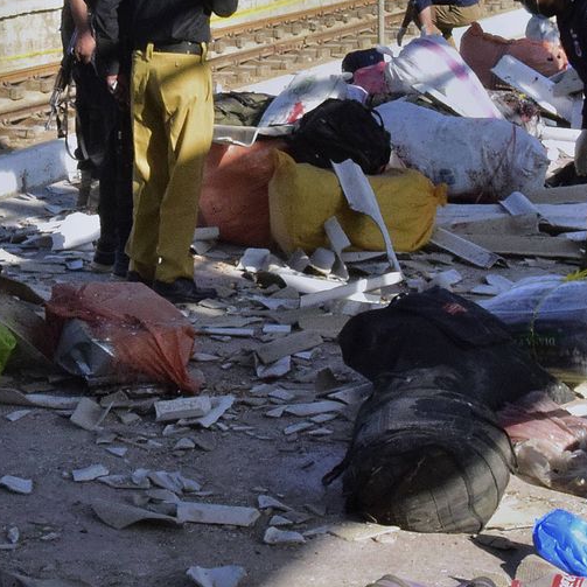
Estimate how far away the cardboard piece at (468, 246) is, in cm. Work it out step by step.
Edge pixels: (432, 233), (495, 265)
Actual size ≈ 33.2 cm
Size in the image = √((495 - 432)² + (265 - 233)²) = 71 px
Focal length ≈ 1720 px
Distance = focal length · actual size / size in the image = 1720 · 33.2 / 71 = 804.3 cm
